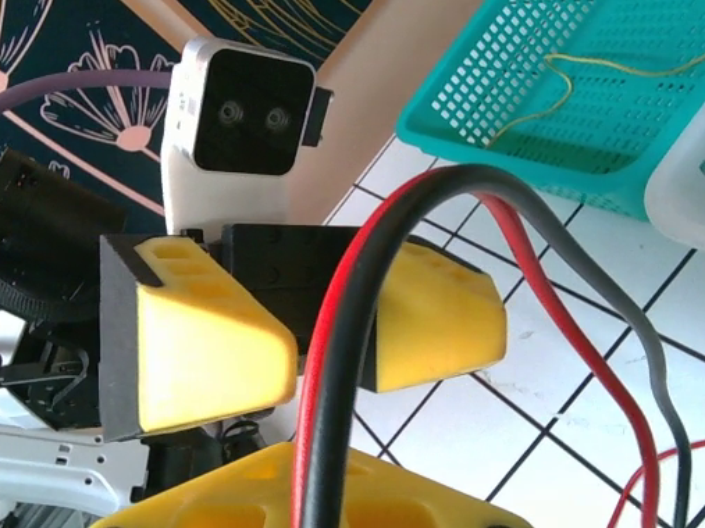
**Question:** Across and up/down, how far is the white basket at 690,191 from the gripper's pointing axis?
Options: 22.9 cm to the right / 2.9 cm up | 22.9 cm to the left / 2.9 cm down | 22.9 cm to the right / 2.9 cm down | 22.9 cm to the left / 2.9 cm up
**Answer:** 22.9 cm to the right / 2.9 cm down

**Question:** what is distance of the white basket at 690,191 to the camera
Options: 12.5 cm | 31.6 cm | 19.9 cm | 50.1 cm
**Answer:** 31.6 cm

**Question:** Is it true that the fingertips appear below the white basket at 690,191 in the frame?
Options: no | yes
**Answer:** yes

